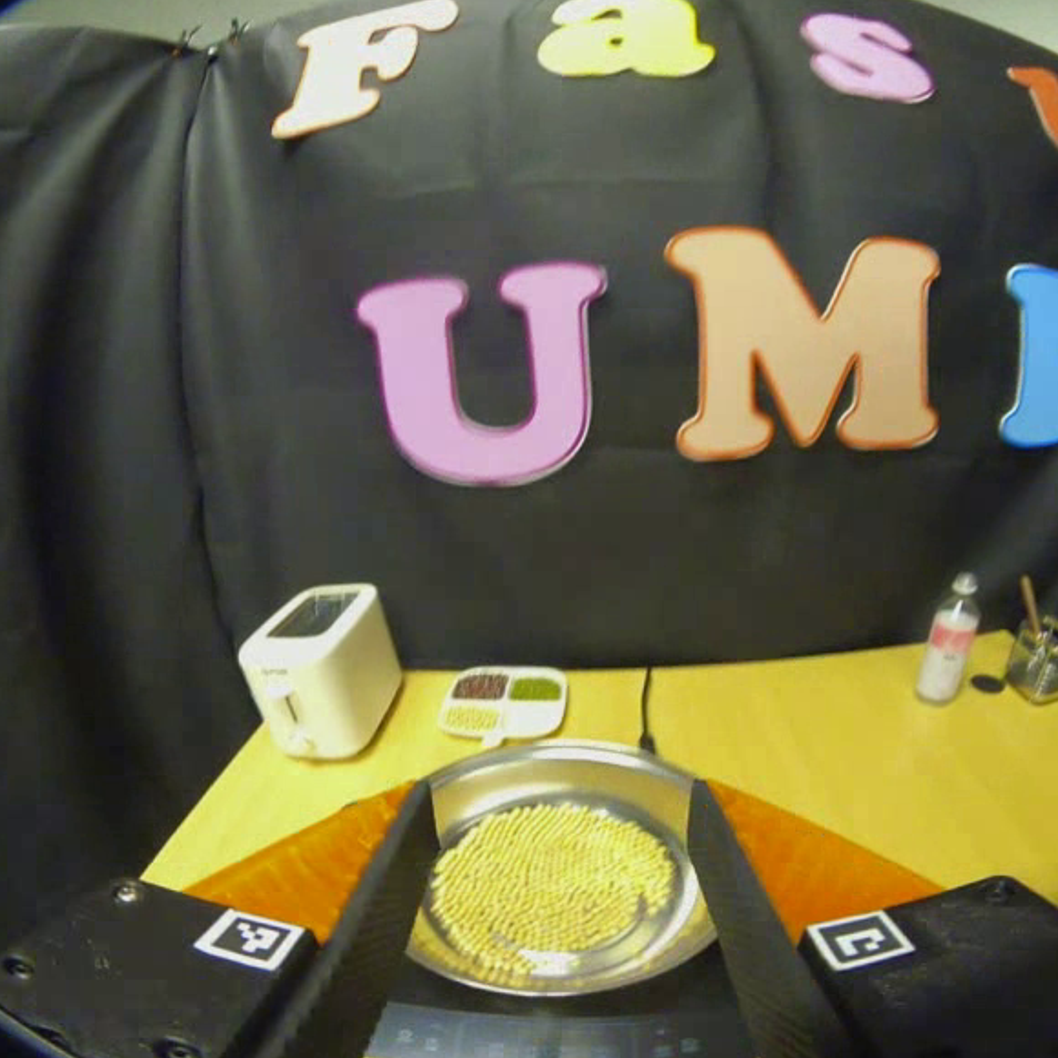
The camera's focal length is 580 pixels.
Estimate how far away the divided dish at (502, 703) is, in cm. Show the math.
Actual size ≈ 15.7 cm
Edges: (442, 706), (566, 706)
Size in the image = 566 - 442 = 124 px
Depth = focal length × actual size / size in the image = 580 × 15.7 / 124 = 73.4 cm
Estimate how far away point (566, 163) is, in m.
0.558
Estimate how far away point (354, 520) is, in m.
0.739
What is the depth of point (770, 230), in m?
0.561
